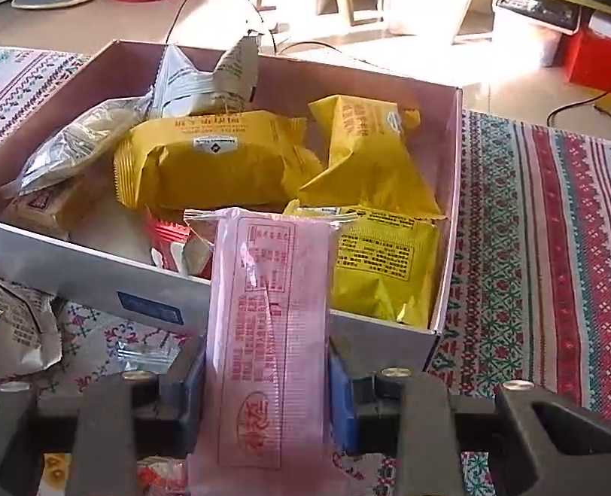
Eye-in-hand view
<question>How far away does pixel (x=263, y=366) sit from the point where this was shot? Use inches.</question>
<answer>5in</answer>
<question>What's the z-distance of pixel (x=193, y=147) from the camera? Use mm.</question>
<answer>284mm</answer>
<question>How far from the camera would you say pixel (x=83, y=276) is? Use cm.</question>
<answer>25cm</answer>
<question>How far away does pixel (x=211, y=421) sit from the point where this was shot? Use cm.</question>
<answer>12cm</answer>
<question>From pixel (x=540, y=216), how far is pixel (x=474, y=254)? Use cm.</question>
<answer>6cm</answer>
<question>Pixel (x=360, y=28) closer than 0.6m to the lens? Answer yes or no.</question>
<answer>no</answer>
